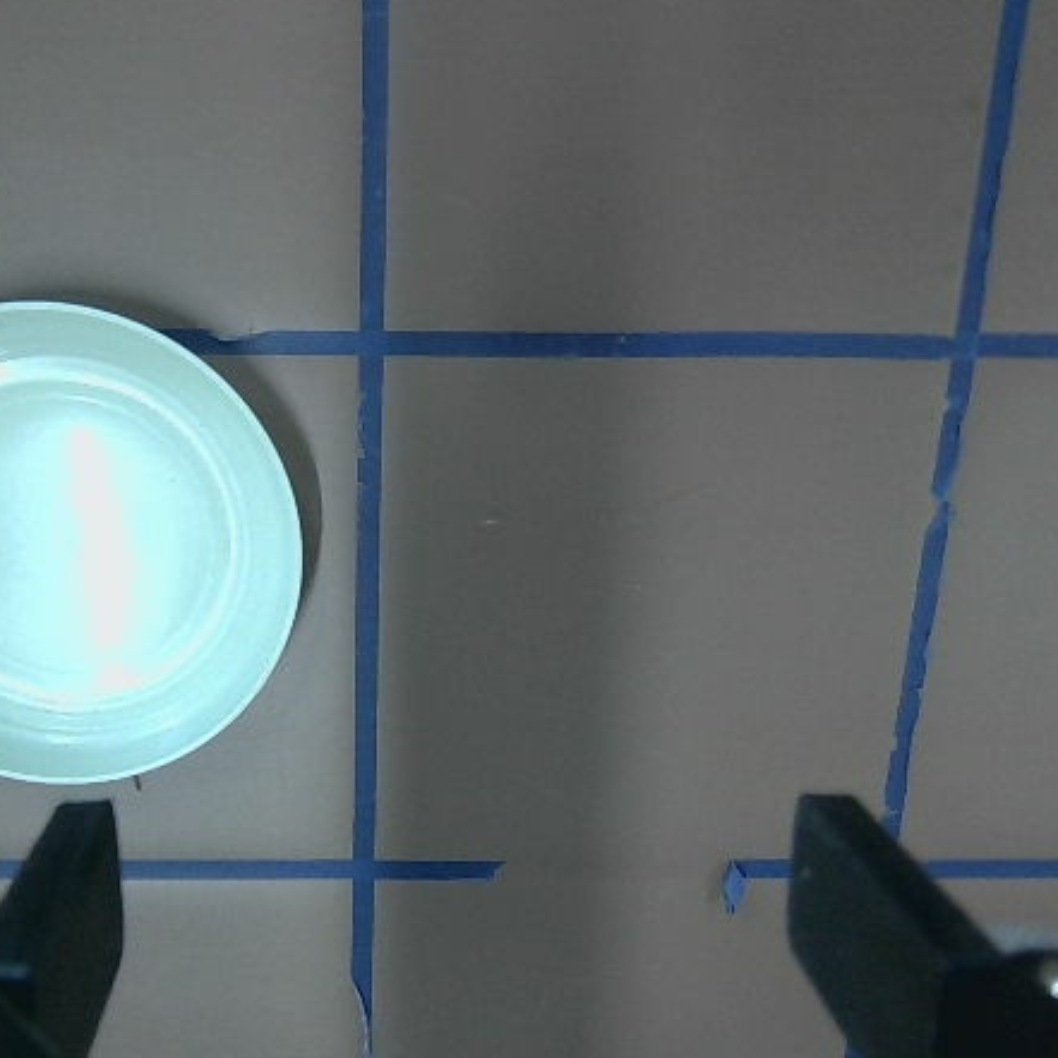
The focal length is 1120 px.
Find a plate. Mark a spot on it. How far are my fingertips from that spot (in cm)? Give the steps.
Where the fingertips would meet: pixel (452, 827), depth ≈ 15.9 cm
Plate: pixel (51, 548), depth ≈ 46.5 cm
Forward = object depth − fingertip depth = 46.5 − 15.9 = 30.6 cm
Right of the fingertips ≈ -14.4 cm
Down from the fingertips ≈ -4.1 cm
Distance = √(forward² + right² + down²) = √(30.6² + (-14.4)² + (-4.1)²) = 34.1 cm
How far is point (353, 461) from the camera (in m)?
0.462
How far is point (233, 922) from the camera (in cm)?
52.0
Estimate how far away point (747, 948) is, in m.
0.526
